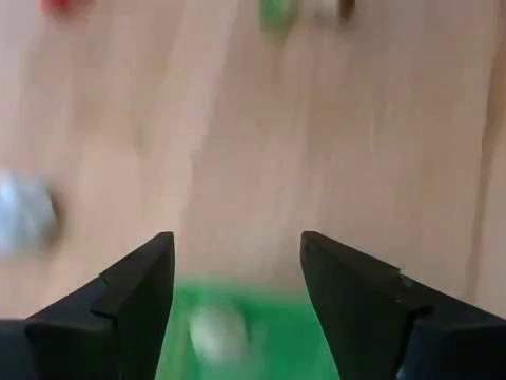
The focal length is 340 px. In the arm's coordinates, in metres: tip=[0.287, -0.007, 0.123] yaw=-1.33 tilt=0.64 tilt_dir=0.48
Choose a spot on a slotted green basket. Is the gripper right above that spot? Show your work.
Slotted green basket: at (289, 355)
Where the gripper would land: (254, 271)
Gap right in the image: about 0.021 m
Gap up in the image: about -0.054 m
Image right, in the arm's axes = (cos(yaw), sin(yaw)) = (cos(-1.33), sin(-1.33)) = (0.238, -0.971)
Image up, in the arm's axes = (-sin(yaw), cos(yaw)) = (0.971, 0.238)
Move = gap right * image right + gap up * image up = 0.021 * (0.238, -0.971) + (-0.054) * (0.971, 0.238) = (-0.047, -0.033) m
New position = tip + move = (0.287, -0.007) + (-0.047, -0.033) = (0.240, -0.040) m
Length of the move = sqrt((-0.047)^2 + (-0.033)^2) = 0.057 m
Lined up (within 0.02 m)? 0.057 >= 0.02, so no
